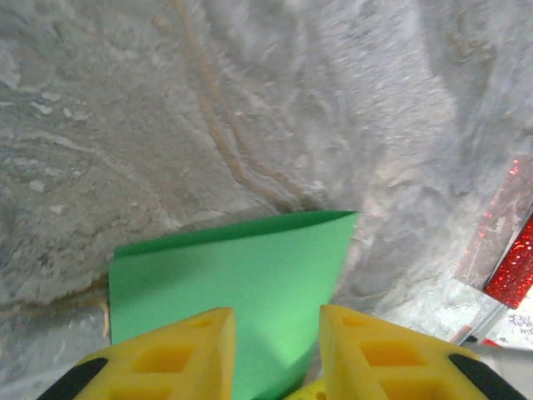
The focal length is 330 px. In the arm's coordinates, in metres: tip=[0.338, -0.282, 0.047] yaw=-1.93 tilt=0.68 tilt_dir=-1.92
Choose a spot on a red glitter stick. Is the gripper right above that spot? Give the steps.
Red glitter stick: pixel (510, 285)
Spot straight below the gripper: (221, 272)
Error right in the picture ≈ 0.378 m
Error up in the picture ≈ -0.193 m
Picture right, in the arm's axes = (cos(yaw), sin(yaw)) = (cos(-1.93), sin(-1.93)) = (-0.352, -0.936)
Picture up, in the arm's axes = (-sin(yaw), cos(yaw)) = (0.936, -0.352)
Move = error right × picture right + error up × picture up = 0.378 × (-0.352, -0.936) + (-0.193) × (0.936, -0.352) = (-0.314, -0.286) m
Target = tip + move = (0.338, -0.282) + (-0.314, -0.286) = (0.024, -0.568) m
Distance to move = √((-0.314)² + (-0.286)²) = 0.425 m
Lined up (within 0.02 m)? 0.425 ≥ 0.02, so no
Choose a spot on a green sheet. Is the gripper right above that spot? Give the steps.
Green sheet: pixel (271, 268)
Spot straight below the gripper: (221, 272)
Error right in the picture ≈ 0.022 m
Error up in the picture ≈ -0.008 m
Picture right, in the arm's axes = (cos(yaw), sin(yaw)) = (cos(-1.93), sin(-1.93)) = (-0.352, -0.936)
Picture up, in the arm's axes = (-sin(yaw), cos(yaw)) = (0.936, -0.352)
Move = error right × picture right + error up × picture up = 0.022 × (-0.352, -0.936) + (-0.008) × (0.936, -0.352) = (-0.015, -0.018) m
Target = tip + move = (0.338, -0.282) + (-0.015, -0.018) = (0.323, -0.300) m
Distance to move = √((-0.015)² + (-0.018)²) = 0.023 m
Lined up (within 0.02 m)? 0.023 ≥ 0.02, so no
